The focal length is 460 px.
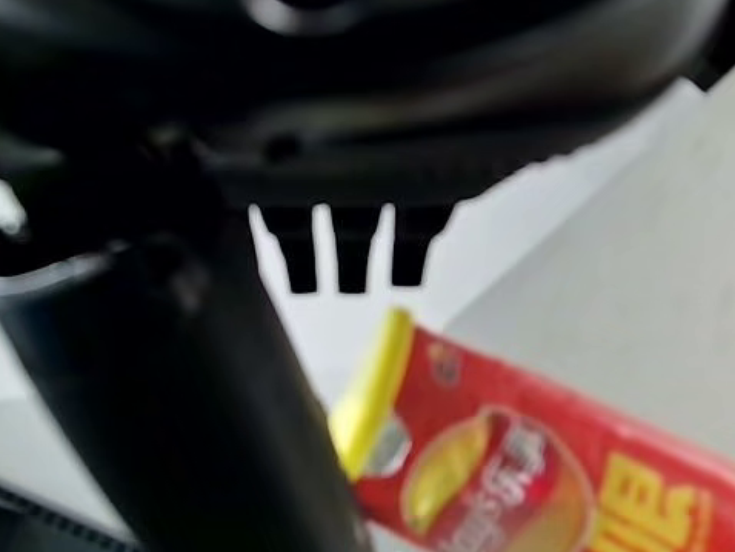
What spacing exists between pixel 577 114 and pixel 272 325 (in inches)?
1.94

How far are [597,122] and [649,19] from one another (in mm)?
15

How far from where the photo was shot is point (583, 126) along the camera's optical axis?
6.6 centimetres

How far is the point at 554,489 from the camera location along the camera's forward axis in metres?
0.12

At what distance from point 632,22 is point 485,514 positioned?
0.11 m

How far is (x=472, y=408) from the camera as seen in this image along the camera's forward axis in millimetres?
121

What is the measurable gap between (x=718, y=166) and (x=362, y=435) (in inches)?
17.31

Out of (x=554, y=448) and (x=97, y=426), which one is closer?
(x=97, y=426)

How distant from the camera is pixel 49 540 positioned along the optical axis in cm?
65.1

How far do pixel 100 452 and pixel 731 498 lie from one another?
0.461ft

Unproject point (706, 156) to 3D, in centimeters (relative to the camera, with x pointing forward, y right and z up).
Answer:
(44.2, 30.3, 10.6)

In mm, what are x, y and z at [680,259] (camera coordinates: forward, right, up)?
(414, 266, 13)

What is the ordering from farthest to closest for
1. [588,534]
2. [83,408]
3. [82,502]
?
1. [82,502]
2. [588,534]
3. [83,408]

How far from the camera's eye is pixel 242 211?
0.07 metres

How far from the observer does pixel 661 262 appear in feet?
1.45

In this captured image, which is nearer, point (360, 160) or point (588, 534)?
point (360, 160)

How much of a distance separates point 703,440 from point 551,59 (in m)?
0.34

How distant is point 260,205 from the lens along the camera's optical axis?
6.7cm

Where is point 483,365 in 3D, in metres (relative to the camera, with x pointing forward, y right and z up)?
(0.128, 0.032, -0.025)

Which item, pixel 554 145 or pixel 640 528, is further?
pixel 640 528

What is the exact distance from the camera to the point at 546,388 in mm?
127

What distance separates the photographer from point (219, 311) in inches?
2.26

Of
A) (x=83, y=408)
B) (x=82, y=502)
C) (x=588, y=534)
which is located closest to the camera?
(x=83, y=408)
